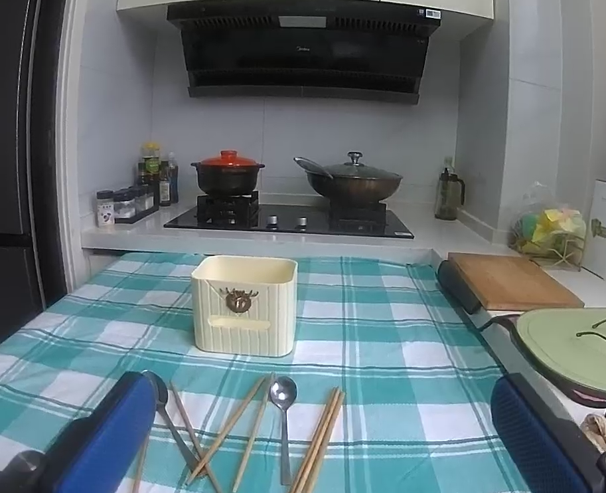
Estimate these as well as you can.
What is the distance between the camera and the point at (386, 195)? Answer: 1.28 m
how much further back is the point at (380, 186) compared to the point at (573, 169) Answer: 0.27 m
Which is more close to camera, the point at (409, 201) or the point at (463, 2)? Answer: the point at (463, 2)
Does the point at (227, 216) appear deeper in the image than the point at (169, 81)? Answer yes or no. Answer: no
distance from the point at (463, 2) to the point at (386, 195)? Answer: 0.70 m
